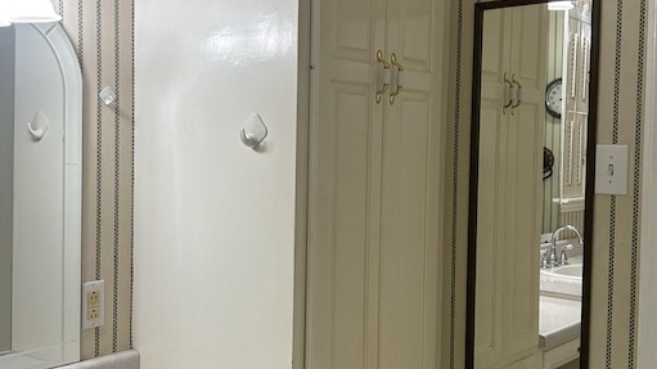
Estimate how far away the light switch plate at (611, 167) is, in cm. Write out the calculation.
Opposite edges: (612, 144), (611, 196)
True size ≈ 12.7 cm
Apparent size = √((612 − 611)² + (196 − 144)²) = 52 px
Focal length ≈ 840 px
Distance = focal length × true size ÷ apparent size = 840 × 12.7 ÷ 52 = 205.2 cm
